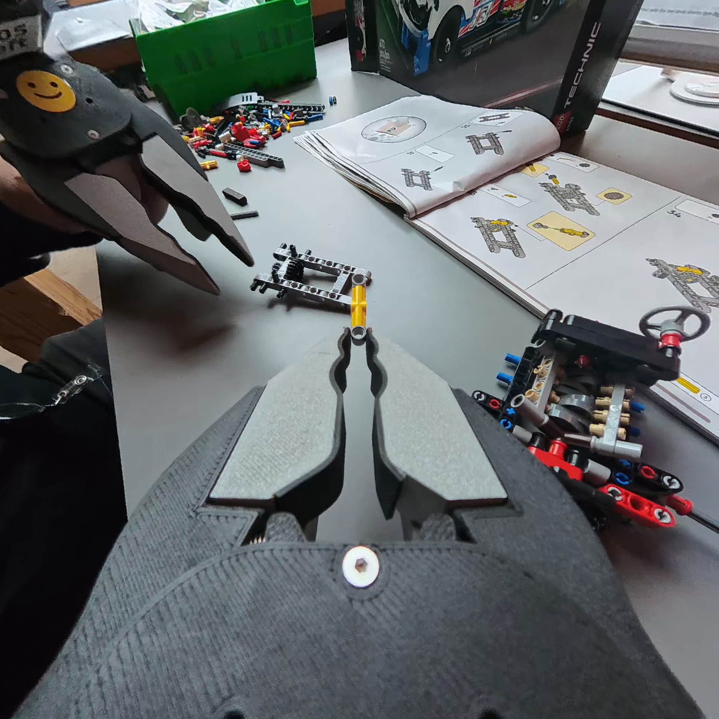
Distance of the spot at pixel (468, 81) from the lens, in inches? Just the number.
15.1
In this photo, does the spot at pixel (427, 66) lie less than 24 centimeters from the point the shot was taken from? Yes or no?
no
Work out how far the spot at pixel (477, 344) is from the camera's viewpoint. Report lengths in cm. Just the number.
20.3
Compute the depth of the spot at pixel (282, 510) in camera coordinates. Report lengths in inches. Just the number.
2.5
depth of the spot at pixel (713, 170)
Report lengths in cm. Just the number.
27.6
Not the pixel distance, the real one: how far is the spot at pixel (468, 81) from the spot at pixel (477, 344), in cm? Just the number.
39.1
